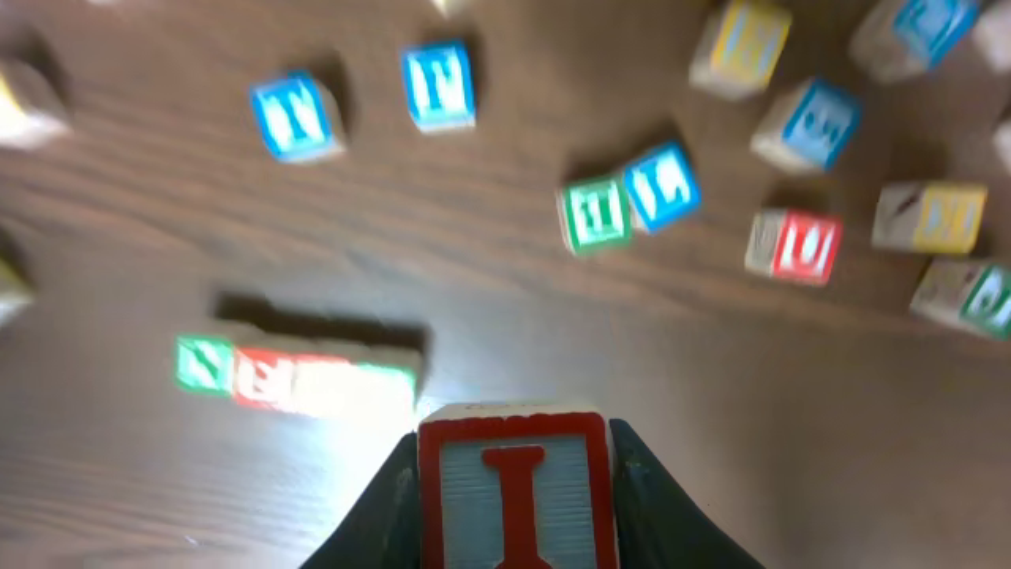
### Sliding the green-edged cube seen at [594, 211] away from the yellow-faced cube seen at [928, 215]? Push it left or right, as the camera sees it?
Left

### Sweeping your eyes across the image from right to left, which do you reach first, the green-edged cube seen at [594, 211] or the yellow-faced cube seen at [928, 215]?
The yellow-faced cube

